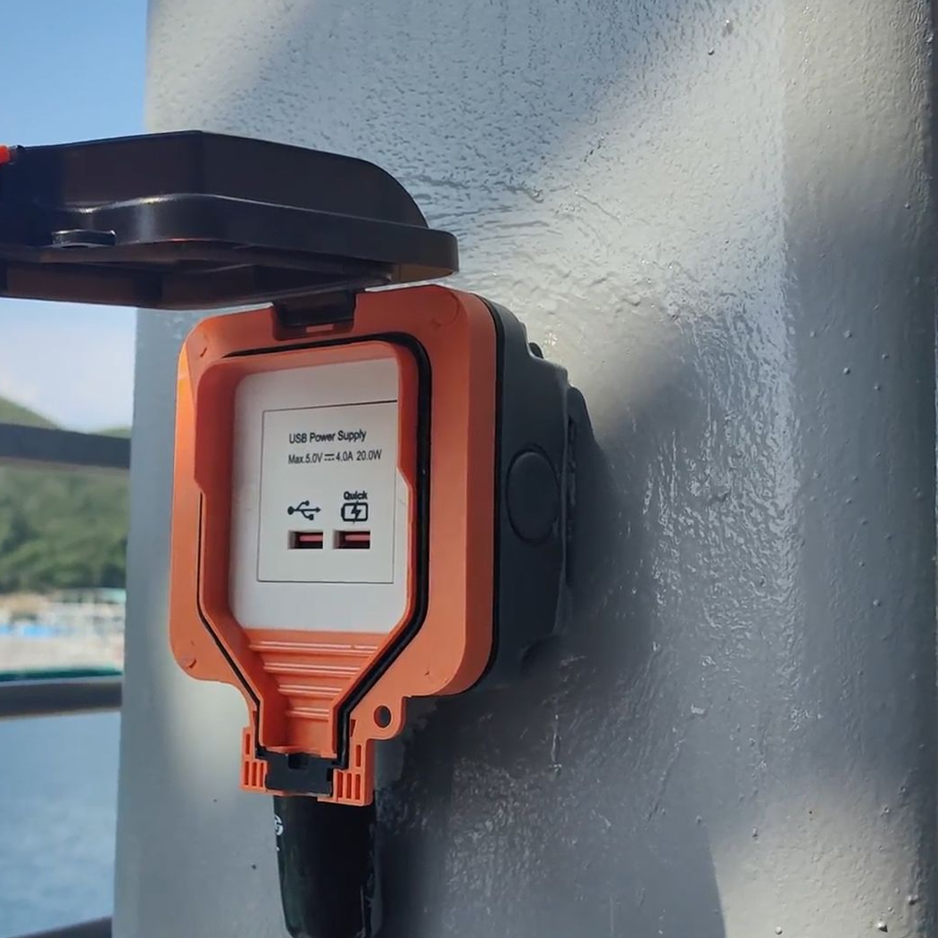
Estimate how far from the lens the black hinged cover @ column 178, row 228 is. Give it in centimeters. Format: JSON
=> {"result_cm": 34.9}
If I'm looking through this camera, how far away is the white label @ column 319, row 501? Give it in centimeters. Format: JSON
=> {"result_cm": 41.6}
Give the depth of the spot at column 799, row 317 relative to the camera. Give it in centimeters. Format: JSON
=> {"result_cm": 38.3}
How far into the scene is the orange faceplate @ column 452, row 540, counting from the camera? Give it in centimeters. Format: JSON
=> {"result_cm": 38.8}
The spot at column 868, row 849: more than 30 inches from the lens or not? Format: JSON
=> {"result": false}
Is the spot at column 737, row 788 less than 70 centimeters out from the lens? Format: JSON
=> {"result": true}
